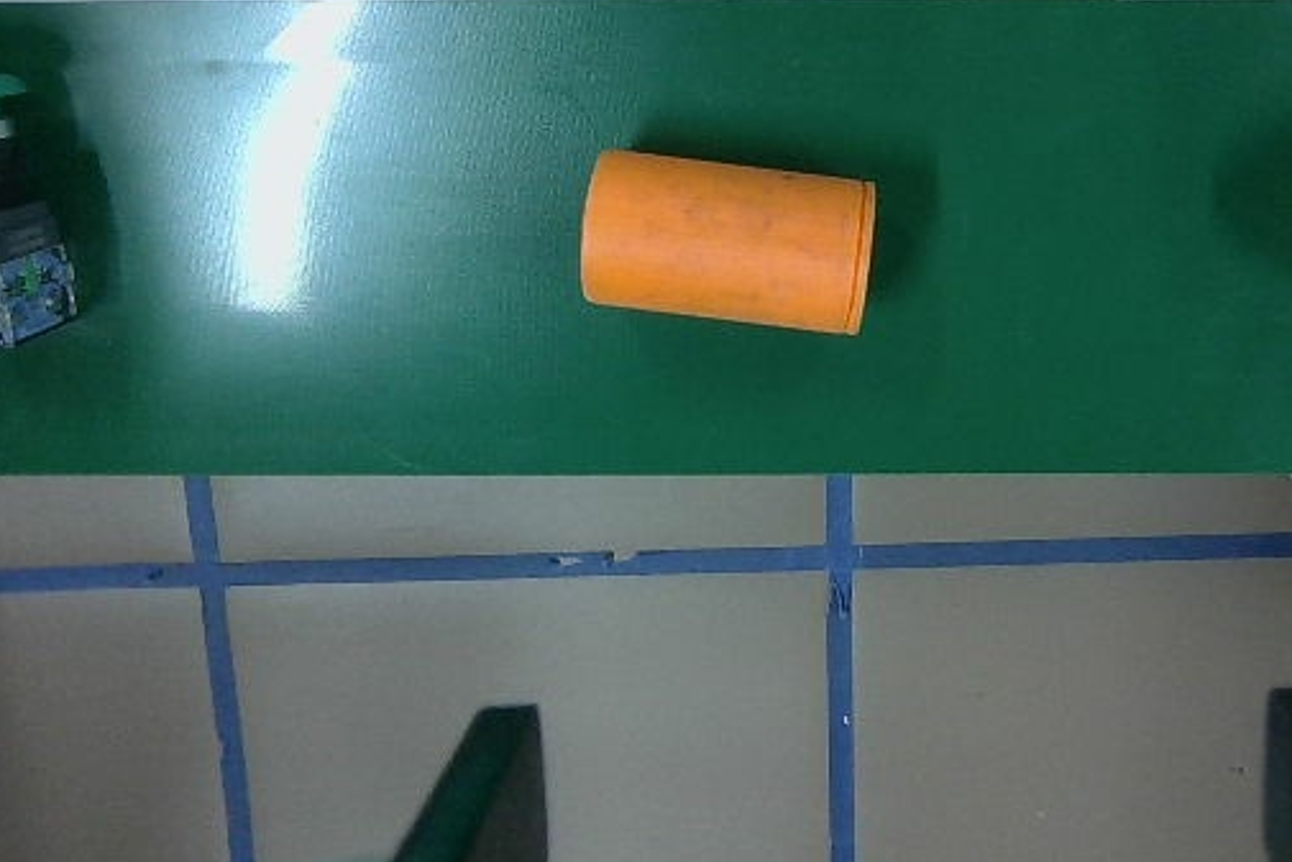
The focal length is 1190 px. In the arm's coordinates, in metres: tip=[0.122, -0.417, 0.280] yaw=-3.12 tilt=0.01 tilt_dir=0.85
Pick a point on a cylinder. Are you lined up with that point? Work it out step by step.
Cylinder: at (697, 239)
Going straight down, the gripper lands at: (852, 399)
Gap right in the picture ≈ -0.044 m
Gap up in the picture ≈ 0.055 m
Picture right, in the arm's axes = (cos(yaw), sin(yaw)) = (cos(-3.12), sin(-3.12)) = (-1.000, -0.022)
Picture up, in the arm's axes = (-sin(yaw), cos(yaw)) = (0.022, -1.000)
Move = gap right × picture right + gap up × picture up = -0.044 × (-1.000, -0.022) + 0.055 × (0.022, -1.000) = (0.045, -0.054) m
Goal = tip + move = (0.122, -0.417) + (0.045, -0.054) = (0.167, -0.471) m
Length of the move = √(0.045² + (-0.054)²) = 0.070 m
Lined up (within 0.02 m)? 0.070 ≥ 0.02, so no
